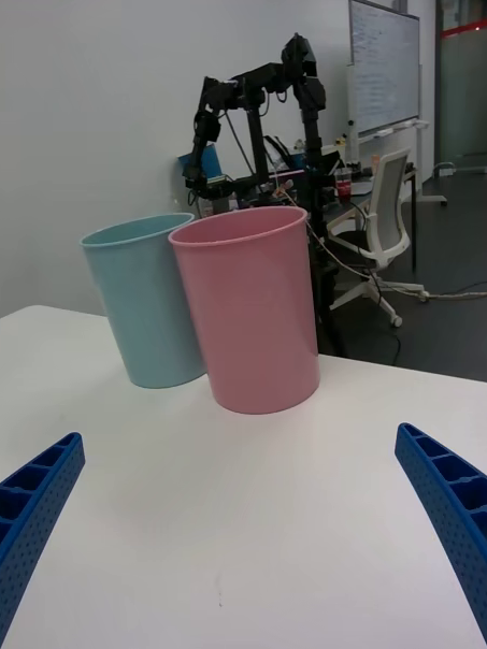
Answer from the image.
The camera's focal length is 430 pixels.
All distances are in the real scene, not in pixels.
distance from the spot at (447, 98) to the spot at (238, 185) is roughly 6.07 m
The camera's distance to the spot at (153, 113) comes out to 1.99 m.
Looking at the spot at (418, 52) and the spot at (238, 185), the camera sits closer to the spot at (238, 185).
